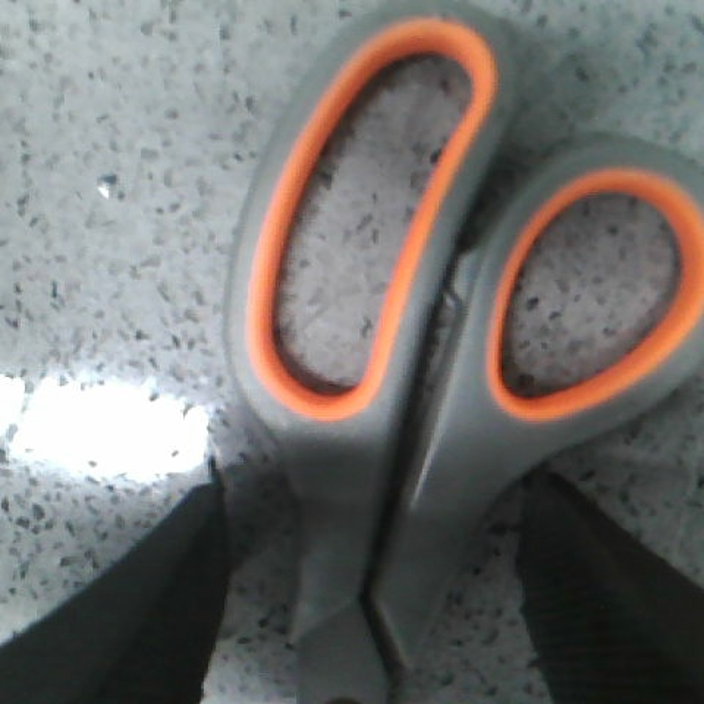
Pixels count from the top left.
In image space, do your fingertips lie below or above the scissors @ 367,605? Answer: above
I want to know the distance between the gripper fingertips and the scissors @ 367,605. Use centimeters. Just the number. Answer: 1.4
